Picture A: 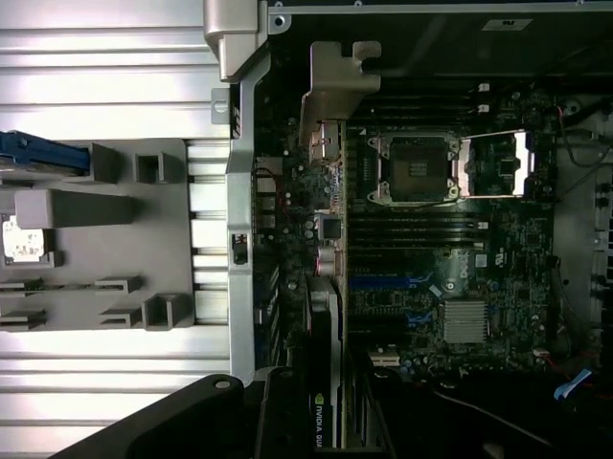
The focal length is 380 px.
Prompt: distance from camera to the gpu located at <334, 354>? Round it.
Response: 15 cm from the camera.

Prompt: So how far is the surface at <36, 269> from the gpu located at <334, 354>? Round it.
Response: About 41 cm.

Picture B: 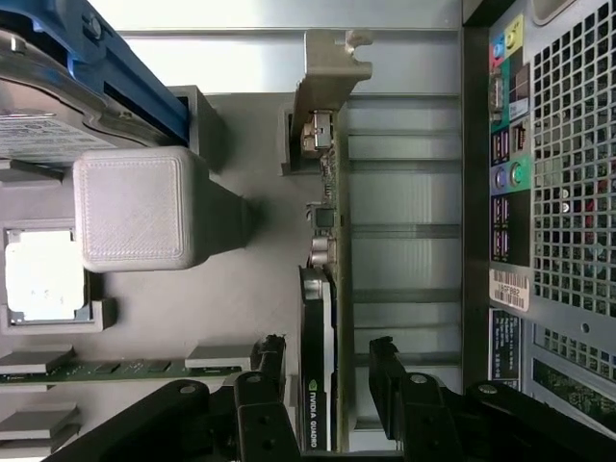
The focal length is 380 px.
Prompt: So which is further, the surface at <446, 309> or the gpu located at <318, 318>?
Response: the surface at <446, 309>

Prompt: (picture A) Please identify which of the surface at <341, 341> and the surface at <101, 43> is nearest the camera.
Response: The surface at <341, 341>.

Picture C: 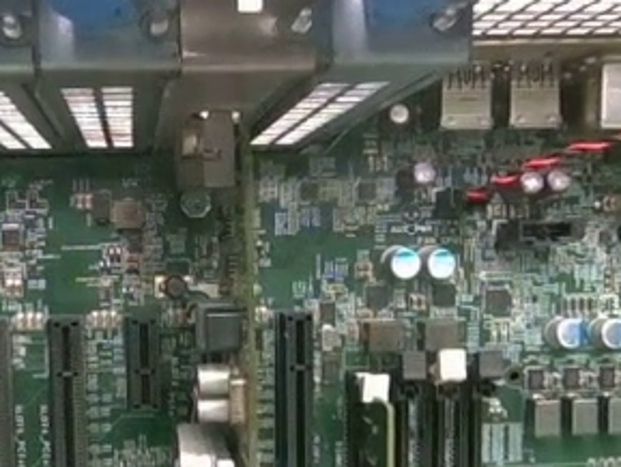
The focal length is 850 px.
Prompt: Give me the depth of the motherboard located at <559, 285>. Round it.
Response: Looks like 25 cm.

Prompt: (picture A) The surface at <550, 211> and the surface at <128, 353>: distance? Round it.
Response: About 48 cm.

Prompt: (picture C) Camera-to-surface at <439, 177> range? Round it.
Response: It's 24 cm away.

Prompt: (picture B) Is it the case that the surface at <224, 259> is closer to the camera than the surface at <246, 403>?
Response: No.

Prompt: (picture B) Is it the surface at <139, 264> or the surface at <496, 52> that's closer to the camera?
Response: Going with the surface at <139, 264>.

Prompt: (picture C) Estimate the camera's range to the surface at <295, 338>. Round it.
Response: Looks like 23 cm.

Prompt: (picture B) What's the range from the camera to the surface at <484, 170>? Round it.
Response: Its depth is about 21 cm.

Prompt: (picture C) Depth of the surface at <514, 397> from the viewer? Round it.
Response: 25 cm, roughly.

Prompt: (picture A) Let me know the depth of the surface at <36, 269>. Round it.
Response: Its depth is about 41 cm.

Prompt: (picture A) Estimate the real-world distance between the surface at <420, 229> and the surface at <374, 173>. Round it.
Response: They're about 7 cm apart.

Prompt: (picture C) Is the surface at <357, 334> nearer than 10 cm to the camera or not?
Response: No.

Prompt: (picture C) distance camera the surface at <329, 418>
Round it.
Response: The depth is 24 cm.

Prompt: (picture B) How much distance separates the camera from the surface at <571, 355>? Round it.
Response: Roughly 18 cm.

